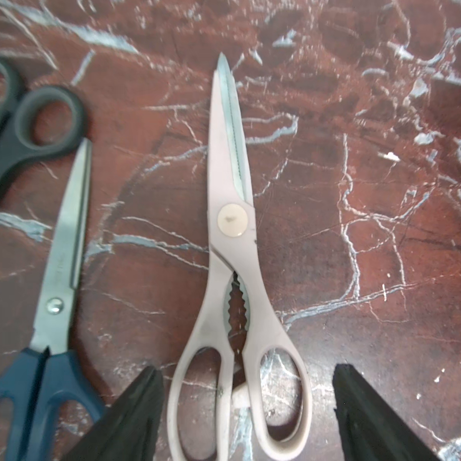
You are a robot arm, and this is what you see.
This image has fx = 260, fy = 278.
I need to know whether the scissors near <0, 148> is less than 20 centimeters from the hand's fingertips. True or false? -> True.
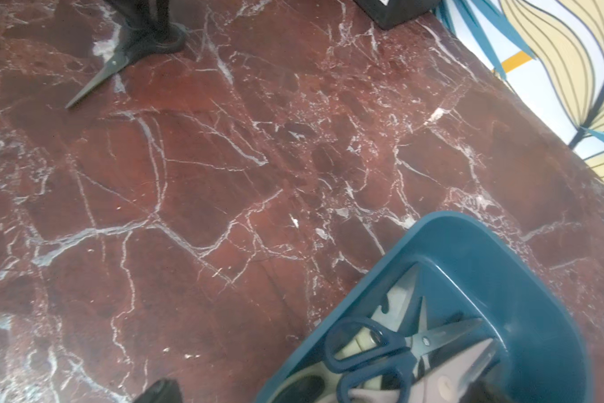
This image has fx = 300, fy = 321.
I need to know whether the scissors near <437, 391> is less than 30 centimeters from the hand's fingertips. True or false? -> True.
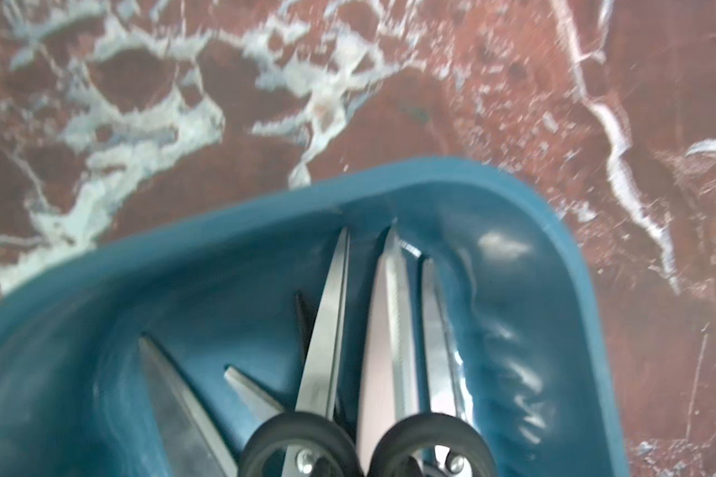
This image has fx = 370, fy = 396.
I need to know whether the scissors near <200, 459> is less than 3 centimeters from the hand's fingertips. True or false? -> False.
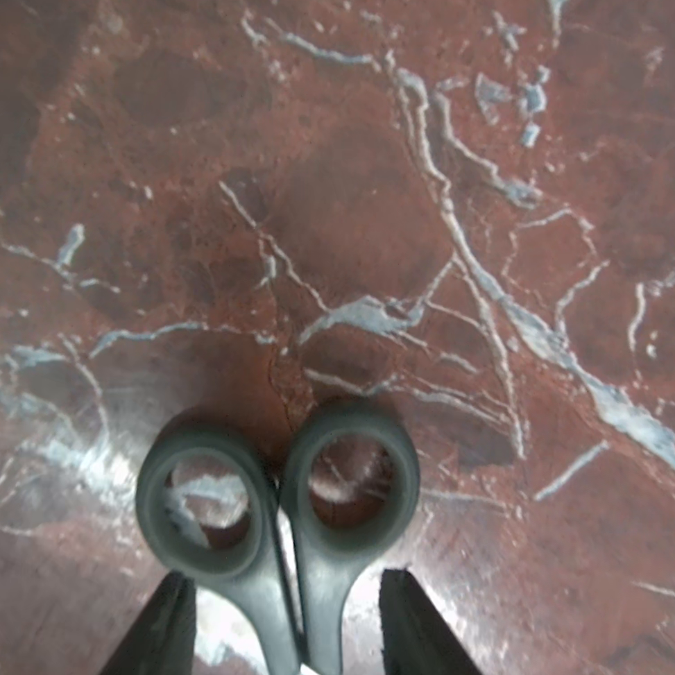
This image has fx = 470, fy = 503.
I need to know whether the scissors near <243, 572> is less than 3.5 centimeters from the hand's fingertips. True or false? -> True.
